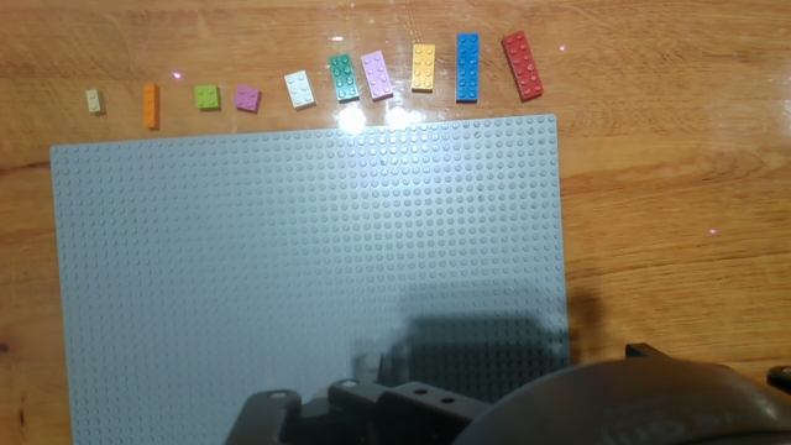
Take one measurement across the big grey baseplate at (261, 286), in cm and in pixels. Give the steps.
Physical size ≈ 38.4 cm
Edge pixels: (62, 299), (564, 267)
Apparent size = √((564 − 62)² + (299 − 267)²) = 503 px
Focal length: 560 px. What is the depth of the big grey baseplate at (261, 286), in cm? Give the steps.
Distance = focal length × physical size / apparent size = 560 × 38.4 / 503 = 42.8 cm
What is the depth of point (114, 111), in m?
0.43
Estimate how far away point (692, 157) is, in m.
0.43
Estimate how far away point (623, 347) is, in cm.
42.9
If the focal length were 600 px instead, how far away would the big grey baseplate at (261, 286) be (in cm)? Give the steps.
Distance = focal length × physical size / apparent size = 600 × 38.4 / 503 = 45.8 cm
